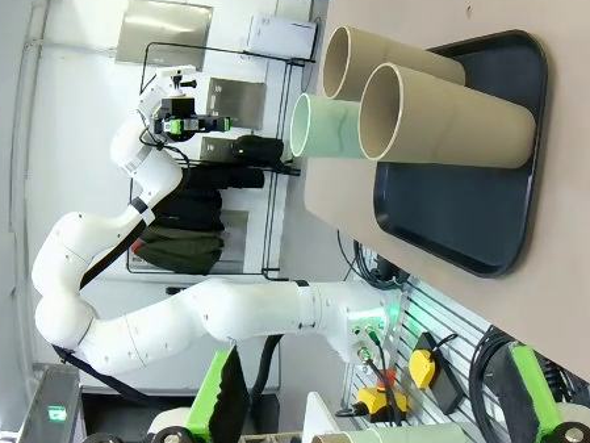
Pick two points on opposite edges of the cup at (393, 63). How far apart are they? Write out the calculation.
True span ≈ 16.2 cm
Edge pixels: (323, 63), (457, 63)
Span in pixels = 457 - 323 = 134 px
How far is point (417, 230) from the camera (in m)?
0.645
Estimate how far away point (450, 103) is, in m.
0.389
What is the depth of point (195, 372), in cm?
412.4
